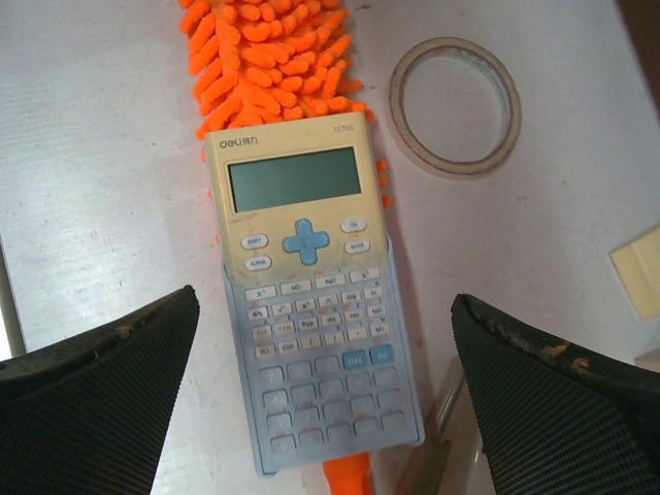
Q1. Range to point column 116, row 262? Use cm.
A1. 21.9 centimeters, roughly.

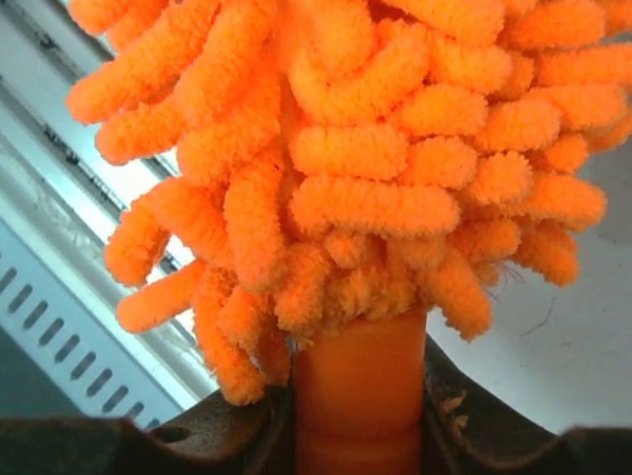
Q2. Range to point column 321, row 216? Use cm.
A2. 8.0 centimeters, roughly.

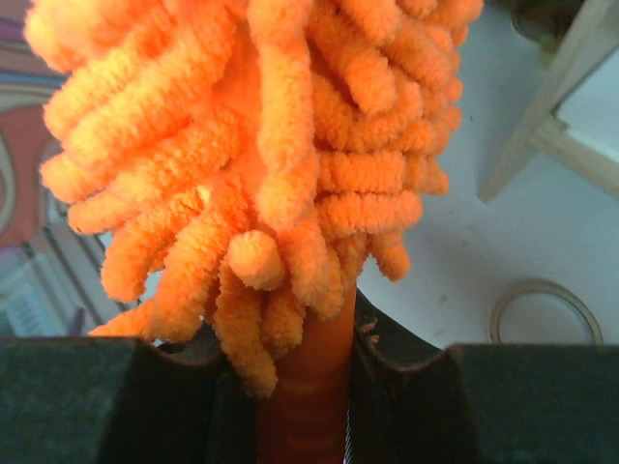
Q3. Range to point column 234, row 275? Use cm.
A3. 7.1 centimeters, roughly.

